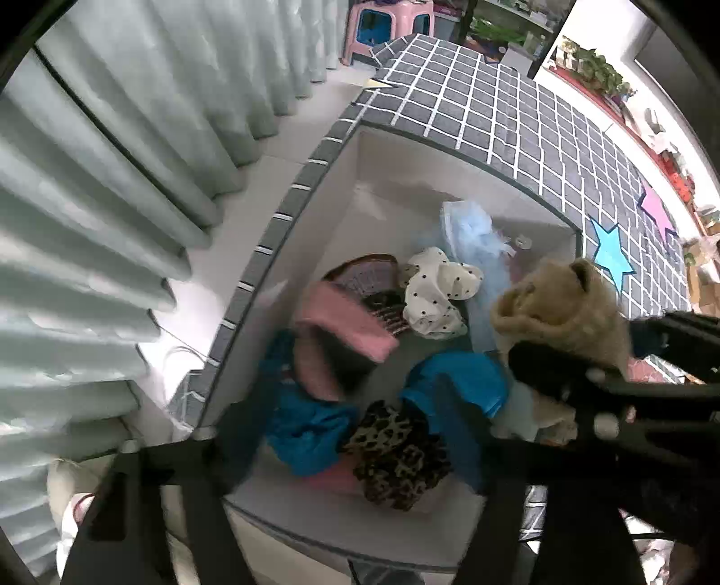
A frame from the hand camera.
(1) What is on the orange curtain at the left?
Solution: The curtain is pale grey-green, not orange.
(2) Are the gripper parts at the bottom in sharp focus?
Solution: No, they look blurry.
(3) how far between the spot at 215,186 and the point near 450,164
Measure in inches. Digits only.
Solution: 31.9
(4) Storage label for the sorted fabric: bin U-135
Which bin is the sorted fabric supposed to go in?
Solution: The sorted fabric should go in bin U-135.
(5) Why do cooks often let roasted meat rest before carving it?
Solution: Resting helps the meat hold on to its juices when it is cut.
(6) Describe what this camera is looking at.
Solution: The camera looks down into an open fabric bin with a pale lining, holding a mix of crumpled cloth items in different colours and patterns. Dark gripper parts show in the foreground, with a pale curtain on the left. Behind the bin are a dark grid-patterned surface and a cluttered room.
